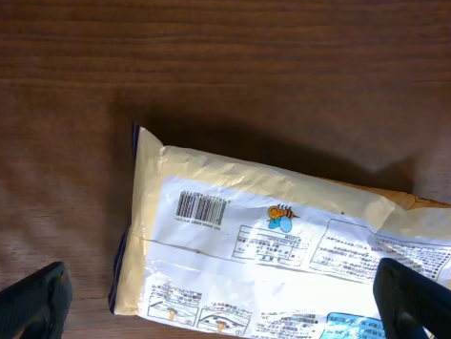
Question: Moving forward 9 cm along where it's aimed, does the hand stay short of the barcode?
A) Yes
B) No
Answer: B

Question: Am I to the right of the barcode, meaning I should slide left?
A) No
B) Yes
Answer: B

